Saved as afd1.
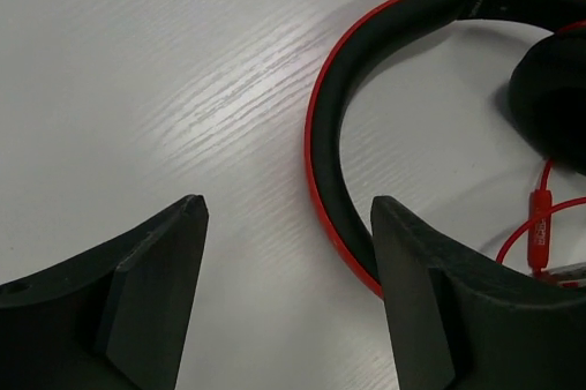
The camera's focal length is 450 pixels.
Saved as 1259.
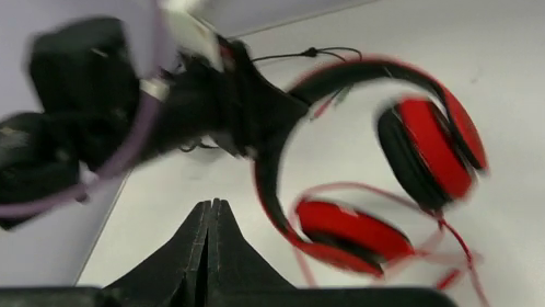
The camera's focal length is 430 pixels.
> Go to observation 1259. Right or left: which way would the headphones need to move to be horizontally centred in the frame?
Left.
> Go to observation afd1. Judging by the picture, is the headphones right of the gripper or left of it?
Right.
